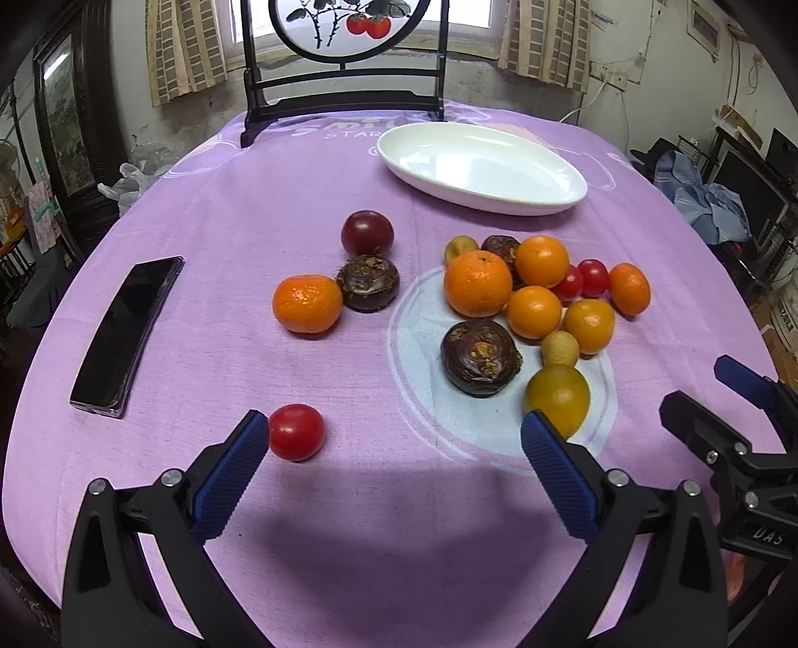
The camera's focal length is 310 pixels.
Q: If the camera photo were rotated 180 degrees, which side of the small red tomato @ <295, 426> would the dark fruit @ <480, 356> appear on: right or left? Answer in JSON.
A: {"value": "left"}
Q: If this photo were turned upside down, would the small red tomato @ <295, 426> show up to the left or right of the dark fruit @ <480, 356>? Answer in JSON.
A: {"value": "right"}
